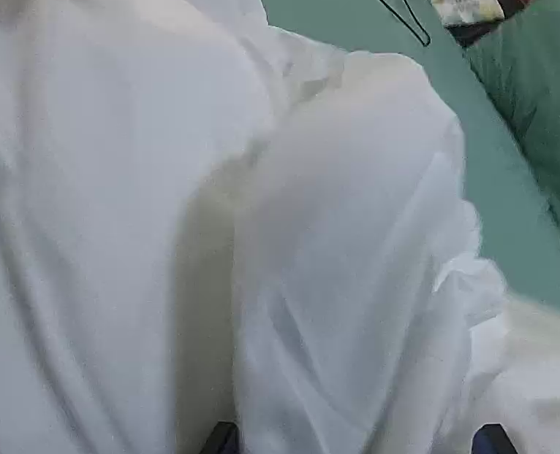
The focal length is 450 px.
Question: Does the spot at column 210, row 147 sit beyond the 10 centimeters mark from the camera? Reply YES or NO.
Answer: YES

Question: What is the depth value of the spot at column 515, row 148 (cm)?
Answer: 80.6 centimeters

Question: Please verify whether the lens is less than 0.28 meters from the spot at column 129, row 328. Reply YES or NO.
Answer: YES

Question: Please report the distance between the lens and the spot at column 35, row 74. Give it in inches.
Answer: 4.9 inches

